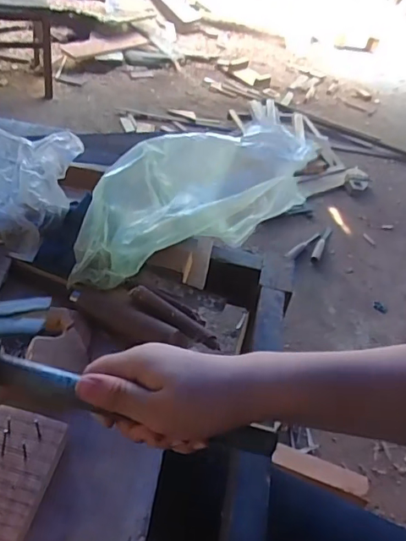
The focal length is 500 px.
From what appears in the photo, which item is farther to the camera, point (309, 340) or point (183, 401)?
point (309, 340)

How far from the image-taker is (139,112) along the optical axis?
2.721 m

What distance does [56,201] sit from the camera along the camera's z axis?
0.613 meters

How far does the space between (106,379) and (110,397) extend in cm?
1.2

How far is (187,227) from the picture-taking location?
22.58 inches

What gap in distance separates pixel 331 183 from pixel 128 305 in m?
2.023

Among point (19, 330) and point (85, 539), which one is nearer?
point (19, 330)

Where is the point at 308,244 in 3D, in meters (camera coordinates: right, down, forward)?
(0.406, -0.102, 1.951)

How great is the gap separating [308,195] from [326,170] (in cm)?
24.0

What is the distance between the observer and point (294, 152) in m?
0.672

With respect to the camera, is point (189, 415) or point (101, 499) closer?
point (189, 415)

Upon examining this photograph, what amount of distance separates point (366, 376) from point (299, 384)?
0.177 feet

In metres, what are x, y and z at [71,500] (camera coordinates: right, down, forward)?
(-0.113, 0.198, 0.433)

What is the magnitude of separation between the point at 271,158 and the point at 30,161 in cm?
30.7

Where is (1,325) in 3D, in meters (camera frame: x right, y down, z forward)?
(-0.115, 0.031, 0.284)

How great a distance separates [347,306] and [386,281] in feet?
0.824

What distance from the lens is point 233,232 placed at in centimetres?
63.7

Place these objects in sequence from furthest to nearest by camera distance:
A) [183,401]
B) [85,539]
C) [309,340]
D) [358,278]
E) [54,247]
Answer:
[358,278] → [309,340] → [54,247] → [85,539] → [183,401]

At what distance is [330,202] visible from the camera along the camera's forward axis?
7.556 feet

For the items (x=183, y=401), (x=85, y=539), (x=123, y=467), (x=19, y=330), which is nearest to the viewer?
(x=19, y=330)

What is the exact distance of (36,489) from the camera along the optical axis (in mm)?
411

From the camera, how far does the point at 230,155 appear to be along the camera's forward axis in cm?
61.6

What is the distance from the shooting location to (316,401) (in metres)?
0.343
